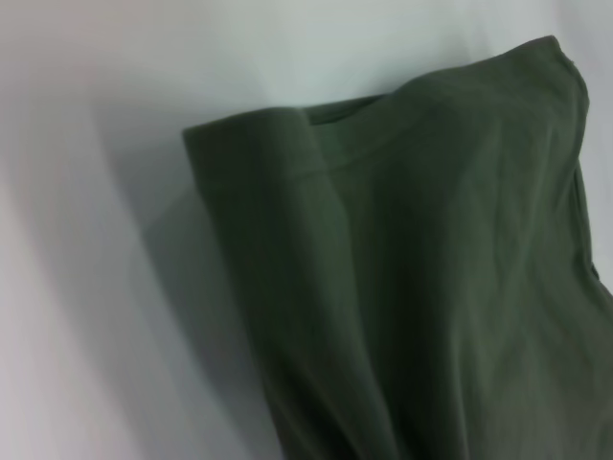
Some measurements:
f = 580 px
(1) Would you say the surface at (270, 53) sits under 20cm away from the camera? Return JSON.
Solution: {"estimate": false}
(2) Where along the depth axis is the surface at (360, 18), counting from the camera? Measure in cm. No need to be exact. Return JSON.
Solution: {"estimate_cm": 29}
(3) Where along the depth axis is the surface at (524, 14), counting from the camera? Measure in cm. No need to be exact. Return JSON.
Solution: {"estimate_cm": 42}
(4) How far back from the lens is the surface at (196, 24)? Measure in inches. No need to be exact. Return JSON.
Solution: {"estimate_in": 9}
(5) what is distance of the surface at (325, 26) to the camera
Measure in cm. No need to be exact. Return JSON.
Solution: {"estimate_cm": 27}
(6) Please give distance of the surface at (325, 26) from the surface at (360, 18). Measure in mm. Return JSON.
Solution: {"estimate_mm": 28}
